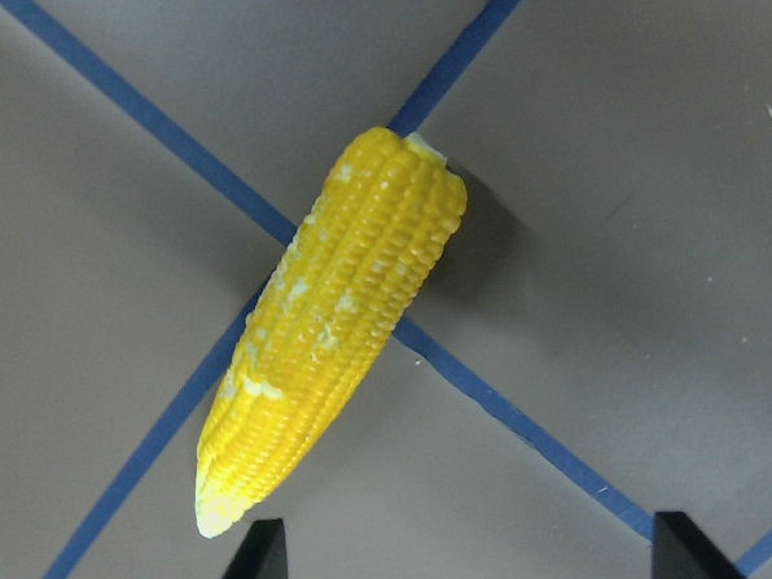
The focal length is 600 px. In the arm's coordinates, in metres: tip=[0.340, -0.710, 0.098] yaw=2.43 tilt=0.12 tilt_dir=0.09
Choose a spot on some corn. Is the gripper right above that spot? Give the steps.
Corn: at (330, 325)
Going straight down, the gripper lands at: (467, 398)
Error right in the picture ~ -0.046 m
Error up in the picture ~ 0.045 m
Picture right, in the arm's axes = (cos(yaw), sin(yaw)) = (cos(2.43), sin(2.43)) = (-0.757, 0.653)
Picture up, in the arm's axes = (-sin(yaw), cos(yaw)) = (-0.653, -0.757)
Move = error right * picture right + error up * picture up = -0.046 * (-0.757, 0.653) + 0.045 * (-0.653, -0.757) = (0.005, -0.064) m
New position = tip + move = (0.340, -0.710) + (0.005, -0.064) = (0.345, -0.774) m
Length of the move = sqrt(0.005**2 + (-0.064)**2) = 0.064 m
Lined up (within 0.02 m)? 0.064 >= 0.02, so no
